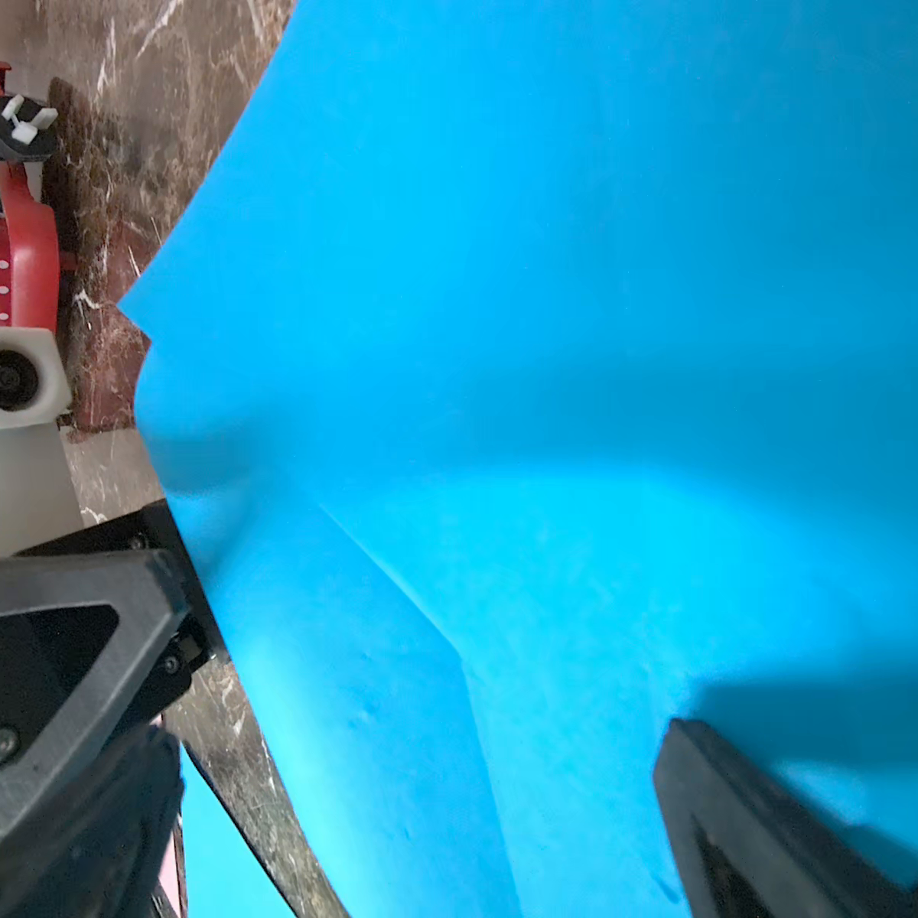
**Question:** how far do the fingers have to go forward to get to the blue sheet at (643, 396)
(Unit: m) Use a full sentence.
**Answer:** Counting only the direction the gripper points, the blue sheet at (643, 396) is ahead of the jaw tips by 0.024 m.

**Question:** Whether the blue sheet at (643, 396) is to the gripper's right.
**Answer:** Yep.

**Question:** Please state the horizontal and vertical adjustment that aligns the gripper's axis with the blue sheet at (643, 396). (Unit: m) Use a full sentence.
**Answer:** To line the gripper up with the blue sheet at (643, 396) in its own frame, it should move 0.039 m right and 0.056 m up.

